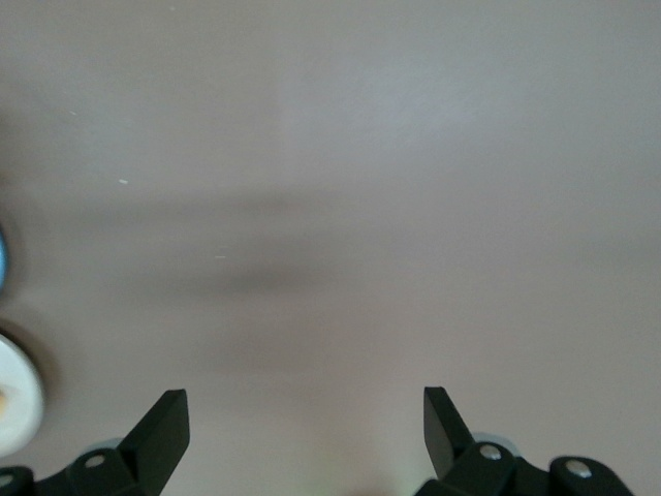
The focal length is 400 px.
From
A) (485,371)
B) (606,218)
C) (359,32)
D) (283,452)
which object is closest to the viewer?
(359,32)

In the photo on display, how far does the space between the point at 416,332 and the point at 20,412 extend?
0.600 m

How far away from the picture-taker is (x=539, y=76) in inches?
18.96

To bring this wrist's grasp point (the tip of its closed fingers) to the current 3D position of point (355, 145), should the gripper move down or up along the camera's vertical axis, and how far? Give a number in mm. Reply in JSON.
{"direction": "up", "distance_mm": 192}

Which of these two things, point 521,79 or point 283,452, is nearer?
point 521,79

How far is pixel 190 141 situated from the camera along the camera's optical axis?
1.682 ft

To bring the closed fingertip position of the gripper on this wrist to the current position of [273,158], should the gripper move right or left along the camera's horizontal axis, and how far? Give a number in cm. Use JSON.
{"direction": "left", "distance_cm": 6.6}

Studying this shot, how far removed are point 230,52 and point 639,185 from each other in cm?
54.4

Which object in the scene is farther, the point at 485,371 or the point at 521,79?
the point at 485,371

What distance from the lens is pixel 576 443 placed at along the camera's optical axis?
23.85 inches

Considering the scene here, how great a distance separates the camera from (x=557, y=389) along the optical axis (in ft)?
1.917

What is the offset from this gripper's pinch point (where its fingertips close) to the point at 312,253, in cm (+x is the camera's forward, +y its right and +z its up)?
(38.1, -1.7, 5.4)

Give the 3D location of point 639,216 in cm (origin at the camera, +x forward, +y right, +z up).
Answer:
(52.0, 40.3, 4.4)

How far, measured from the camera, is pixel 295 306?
564mm

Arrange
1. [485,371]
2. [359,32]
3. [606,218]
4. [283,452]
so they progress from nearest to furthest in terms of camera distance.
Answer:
[359,32] < [606,218] < [485,371] < [283,452]

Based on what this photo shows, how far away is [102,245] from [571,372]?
69.2cm

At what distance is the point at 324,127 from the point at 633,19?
0.381 m

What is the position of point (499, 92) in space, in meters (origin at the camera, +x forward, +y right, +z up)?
(0.487, 0.204, 0.193)

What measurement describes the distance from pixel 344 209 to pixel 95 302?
382 millimetres

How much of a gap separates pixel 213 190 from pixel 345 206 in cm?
17.6

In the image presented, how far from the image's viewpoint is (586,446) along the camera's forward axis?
60.7 cm

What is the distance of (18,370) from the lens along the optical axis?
1.886 ft

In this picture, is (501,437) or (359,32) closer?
(359,32)

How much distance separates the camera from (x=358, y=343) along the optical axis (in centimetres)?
57.5

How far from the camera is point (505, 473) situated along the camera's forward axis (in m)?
0.096

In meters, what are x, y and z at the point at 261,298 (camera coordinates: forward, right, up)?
(0.563, -0.100, -0.068)

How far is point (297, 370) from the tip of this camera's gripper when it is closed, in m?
0.442
